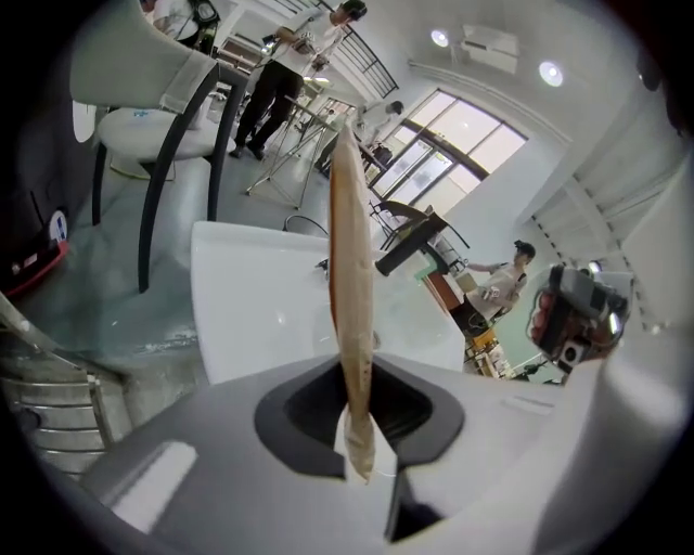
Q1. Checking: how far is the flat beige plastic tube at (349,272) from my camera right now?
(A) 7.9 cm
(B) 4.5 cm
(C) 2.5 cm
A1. A

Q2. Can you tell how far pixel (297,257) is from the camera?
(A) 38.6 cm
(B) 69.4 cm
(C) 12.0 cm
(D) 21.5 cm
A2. D

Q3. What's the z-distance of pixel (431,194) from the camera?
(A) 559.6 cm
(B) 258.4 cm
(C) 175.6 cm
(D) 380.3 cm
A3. D

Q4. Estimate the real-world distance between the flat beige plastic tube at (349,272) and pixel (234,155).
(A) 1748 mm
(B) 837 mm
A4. A

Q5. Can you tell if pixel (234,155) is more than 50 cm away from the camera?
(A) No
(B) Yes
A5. B

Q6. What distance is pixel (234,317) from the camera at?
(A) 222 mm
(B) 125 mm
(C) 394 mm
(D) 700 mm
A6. B

